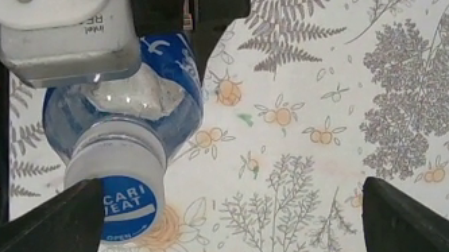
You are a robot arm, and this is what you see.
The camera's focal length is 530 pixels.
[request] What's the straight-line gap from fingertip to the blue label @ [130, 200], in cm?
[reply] From the end effector fingertips to the blue label @ [130, 200] it is 3.1 centimeters.
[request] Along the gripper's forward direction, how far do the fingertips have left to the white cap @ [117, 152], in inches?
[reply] The white cap @ [117, 152] lies ahead of the gripper tips, along the gripper axis, by 0.5 inches.
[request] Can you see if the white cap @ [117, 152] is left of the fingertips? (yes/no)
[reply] Yes
